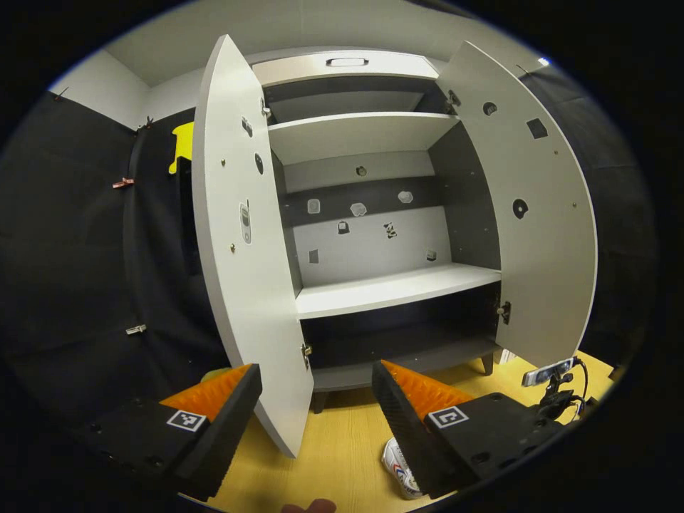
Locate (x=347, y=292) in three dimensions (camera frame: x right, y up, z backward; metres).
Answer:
(0.014, -0.097, -0.537)

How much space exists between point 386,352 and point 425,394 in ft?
1.630

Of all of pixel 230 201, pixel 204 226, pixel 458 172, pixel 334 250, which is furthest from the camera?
pixel 334 250

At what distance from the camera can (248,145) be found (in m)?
0.272

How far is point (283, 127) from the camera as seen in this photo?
0.427 m

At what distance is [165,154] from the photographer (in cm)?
70.6

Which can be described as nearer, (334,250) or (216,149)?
(216,149)

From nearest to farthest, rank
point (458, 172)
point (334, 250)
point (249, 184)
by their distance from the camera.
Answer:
1. point (249, 184)
2. point (458, 172)
3. point (334, 250)

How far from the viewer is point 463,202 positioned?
56.6 centimetres

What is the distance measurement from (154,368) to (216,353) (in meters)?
0.337

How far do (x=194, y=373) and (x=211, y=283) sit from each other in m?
0.985

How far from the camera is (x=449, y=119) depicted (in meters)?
0.441

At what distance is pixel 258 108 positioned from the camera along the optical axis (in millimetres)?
352

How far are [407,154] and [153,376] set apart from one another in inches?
56.87

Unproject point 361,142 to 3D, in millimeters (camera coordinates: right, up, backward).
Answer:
(66, 371, -581)

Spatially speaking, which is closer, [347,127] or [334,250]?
[347,127]

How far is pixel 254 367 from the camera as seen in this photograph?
0.434 ft

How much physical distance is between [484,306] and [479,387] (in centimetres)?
25.8

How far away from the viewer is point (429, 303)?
698 mm

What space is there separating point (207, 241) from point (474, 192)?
59.2 cm

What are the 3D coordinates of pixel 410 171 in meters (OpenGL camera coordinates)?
(0.236, 0.318, -0.687)

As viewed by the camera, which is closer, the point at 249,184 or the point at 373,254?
the point at 249,184

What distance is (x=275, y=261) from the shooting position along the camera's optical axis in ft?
1.107
